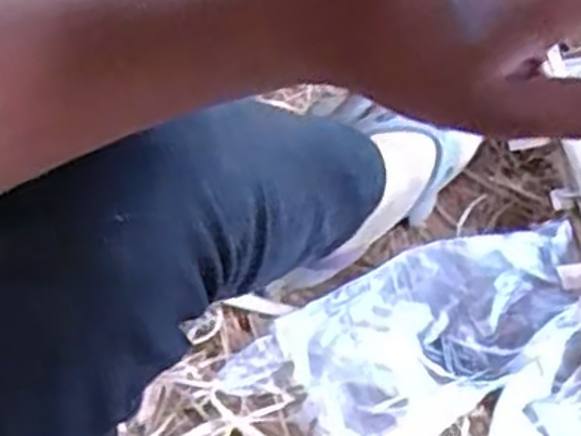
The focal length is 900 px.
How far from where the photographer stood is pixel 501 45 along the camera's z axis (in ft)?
0.855

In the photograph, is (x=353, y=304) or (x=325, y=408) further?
(x=353, y=304)

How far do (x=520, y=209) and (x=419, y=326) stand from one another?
160mm

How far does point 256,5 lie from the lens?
28.4 cm

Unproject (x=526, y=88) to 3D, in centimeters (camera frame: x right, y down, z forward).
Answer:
(7.2, -4.0, 27.5)

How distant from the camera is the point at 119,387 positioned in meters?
0.383

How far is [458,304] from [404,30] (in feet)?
1.848

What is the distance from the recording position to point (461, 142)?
0.816 metres

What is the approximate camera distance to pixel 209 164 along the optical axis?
14.98 inches

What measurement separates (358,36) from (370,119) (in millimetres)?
545

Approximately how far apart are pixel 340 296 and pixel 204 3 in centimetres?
52.3

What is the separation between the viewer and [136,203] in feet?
1.117

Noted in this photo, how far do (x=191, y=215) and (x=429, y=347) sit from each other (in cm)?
47.1

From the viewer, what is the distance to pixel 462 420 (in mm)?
723

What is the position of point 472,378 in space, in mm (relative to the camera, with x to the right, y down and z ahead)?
(153, 135, 768)

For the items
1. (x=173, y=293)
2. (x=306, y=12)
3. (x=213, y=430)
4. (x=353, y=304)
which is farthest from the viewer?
(x=353, y=304)

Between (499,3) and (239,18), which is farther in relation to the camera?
(239,18)

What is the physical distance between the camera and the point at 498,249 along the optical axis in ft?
2.651

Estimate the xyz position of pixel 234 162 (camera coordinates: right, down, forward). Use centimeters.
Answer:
(-2.6, -2.5, 41.5)

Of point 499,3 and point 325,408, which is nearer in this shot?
point 499,3

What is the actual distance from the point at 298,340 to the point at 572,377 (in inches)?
8.98

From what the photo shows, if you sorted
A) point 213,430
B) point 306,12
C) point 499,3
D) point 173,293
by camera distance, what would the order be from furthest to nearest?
point 213,430 > point 173,293 > point 306,12 > point 499,3

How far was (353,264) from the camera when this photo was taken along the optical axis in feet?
2.682
